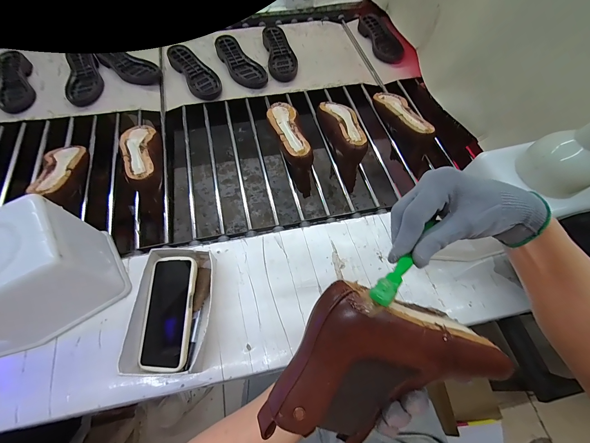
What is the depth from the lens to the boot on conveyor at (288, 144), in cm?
65.5
